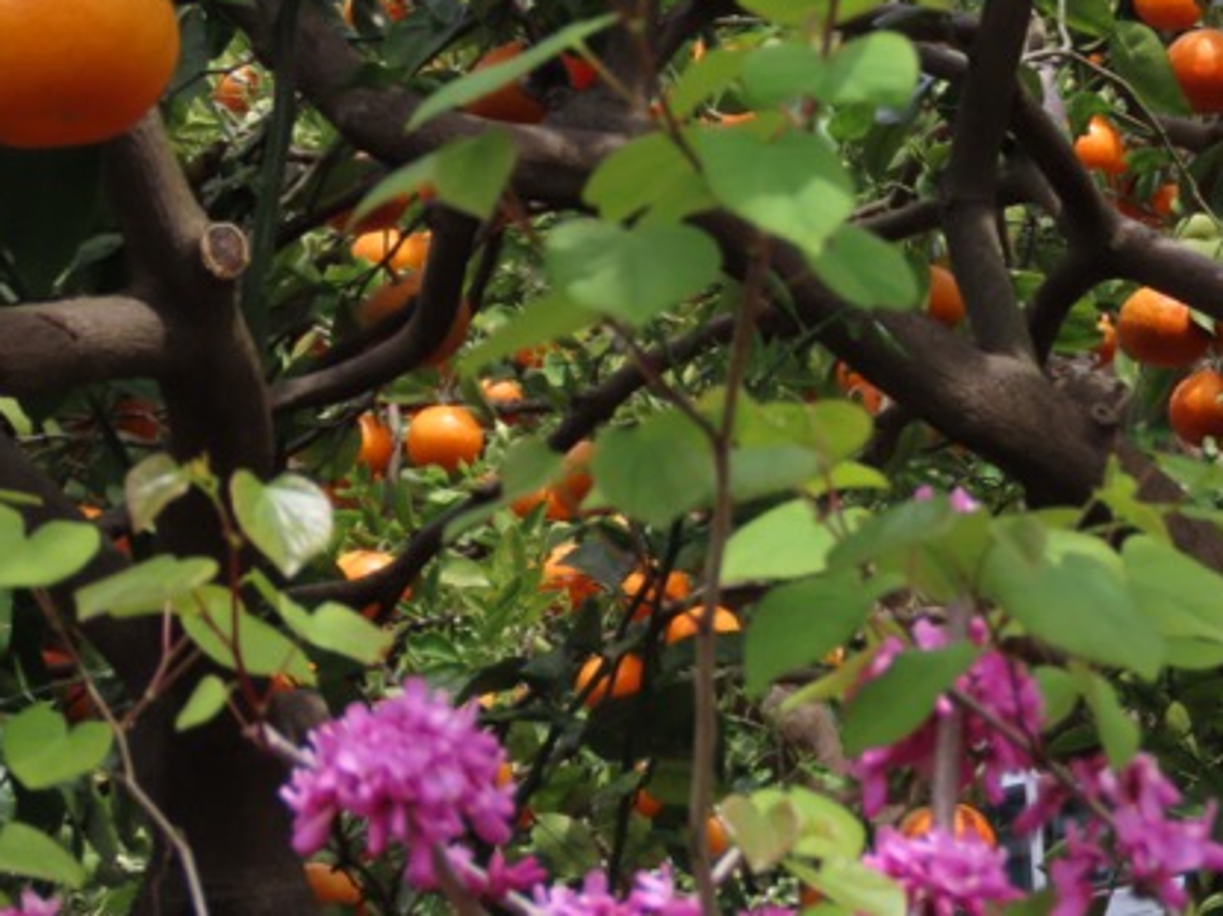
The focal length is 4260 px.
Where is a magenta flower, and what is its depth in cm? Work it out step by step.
Pixel: (411, 790)
Opposite edges: (310, 740), (537, 870)
Span in the image = √((537 − 310)² + (870 − 740)²) = 262 px
Real span ≈ 6.9 cm
Depth = focal length × real span ÷ span in the image = 4260 × 6.9 ÷ 262 = 112.2 cm
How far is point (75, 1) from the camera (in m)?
1.48
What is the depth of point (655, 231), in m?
1.07
